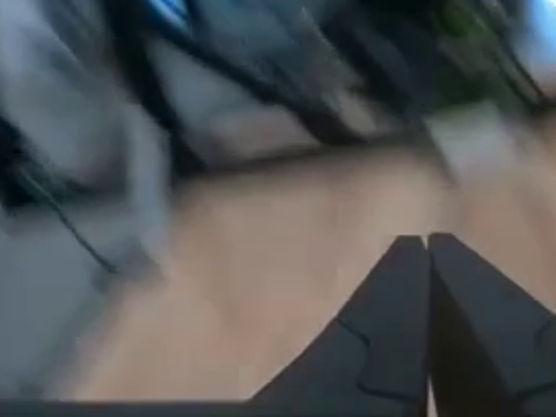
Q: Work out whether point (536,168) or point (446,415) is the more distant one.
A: Point (536,168).
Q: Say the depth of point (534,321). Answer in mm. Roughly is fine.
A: 72mm.
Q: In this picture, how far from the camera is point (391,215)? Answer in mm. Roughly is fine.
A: 657mm.
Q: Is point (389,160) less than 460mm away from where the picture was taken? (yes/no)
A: No.
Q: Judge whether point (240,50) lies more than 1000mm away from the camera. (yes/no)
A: No.
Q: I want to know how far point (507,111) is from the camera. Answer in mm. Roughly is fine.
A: 600mm.
